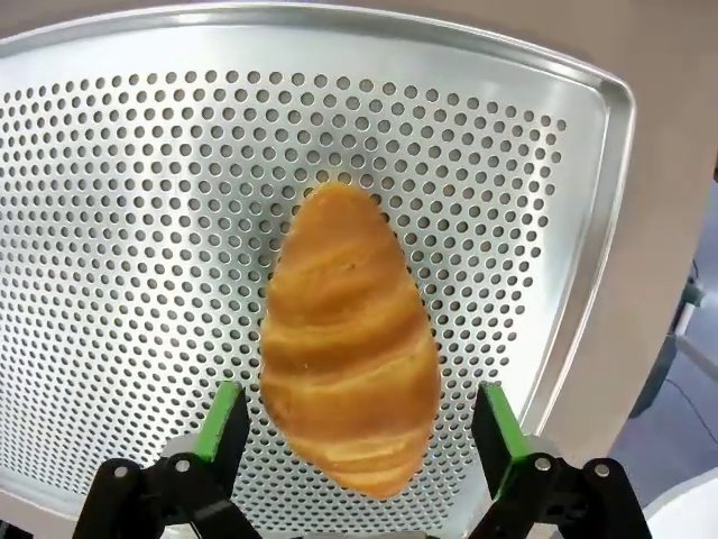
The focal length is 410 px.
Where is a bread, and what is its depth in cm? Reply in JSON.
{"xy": [349, 337], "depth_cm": 12.8}
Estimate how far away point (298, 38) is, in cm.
12.6
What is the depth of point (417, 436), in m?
0.141
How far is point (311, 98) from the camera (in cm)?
13.7
